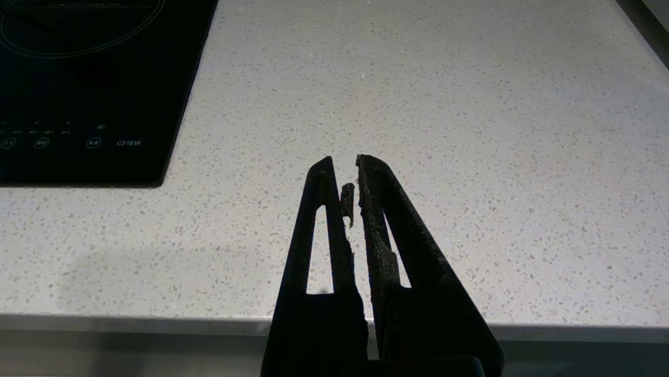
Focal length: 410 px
Distance of the counter located at (422, 77) from the lens?
Answer: Looks like 39.2 centimetres.
What's the distance from my viewpoint to the spot at (264, 229)?
Answer: The camera is 29.9 centimetres from the spot at (264, 229).
Which has the larger distance to the camera, the spot at (590, 227) or the spot at (474, 109)?
Answer: It's the spot at (474, 109).
Between the counter located at (422, 77) and the spot at (544, 100), how far is it?
Answer: Estimated: 11.2 centimetres.
The spot at (544, 100) nearer to the lens than the spot at (448, 216)? (Y/N)
Answer: N.
I want the one farther from the camera, the spot at (11, 61) or the spot at (275, 166).
Answer: The spot at (11, 61) is further.
